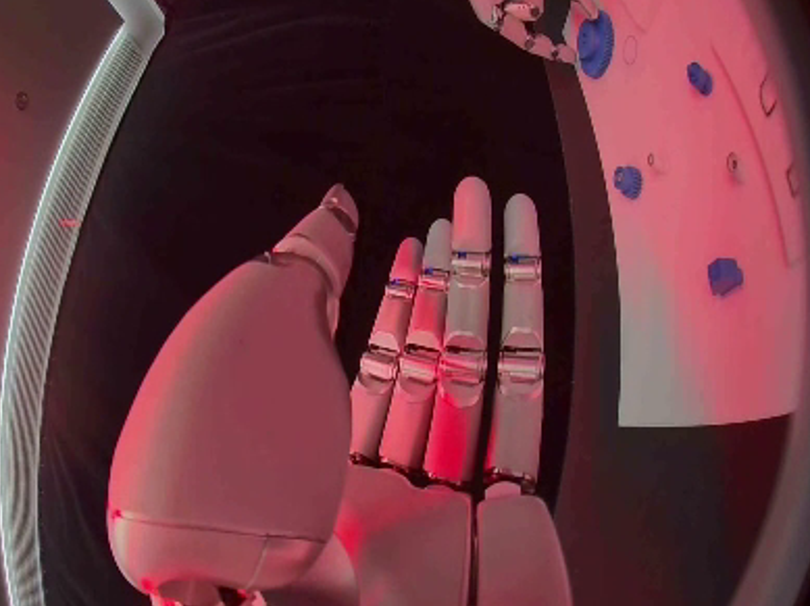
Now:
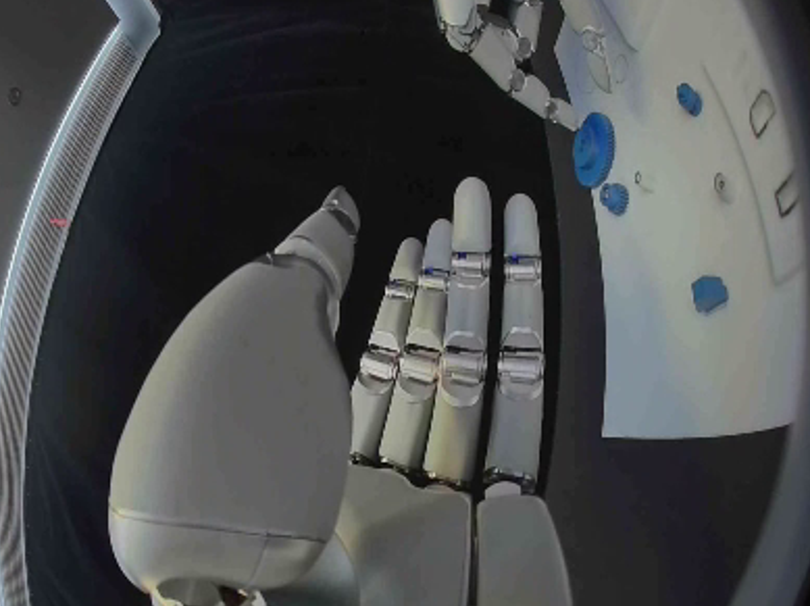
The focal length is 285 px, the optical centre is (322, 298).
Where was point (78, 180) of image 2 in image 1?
[86, 181]
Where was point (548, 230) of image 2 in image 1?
[559, 218]
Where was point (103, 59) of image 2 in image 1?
[108, 61]
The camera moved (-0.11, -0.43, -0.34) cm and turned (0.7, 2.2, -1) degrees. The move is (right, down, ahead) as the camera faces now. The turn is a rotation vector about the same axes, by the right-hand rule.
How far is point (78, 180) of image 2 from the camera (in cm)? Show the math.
In image 1: (86, 181)
Lens distortion: too large to triangulate
Depth by eye ≈ 87.4 cm
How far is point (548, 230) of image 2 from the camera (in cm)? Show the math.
In image 1: (559, 218)
Lens distortion: too large to triangulate
Depth by eye ≈ 29.4 cm
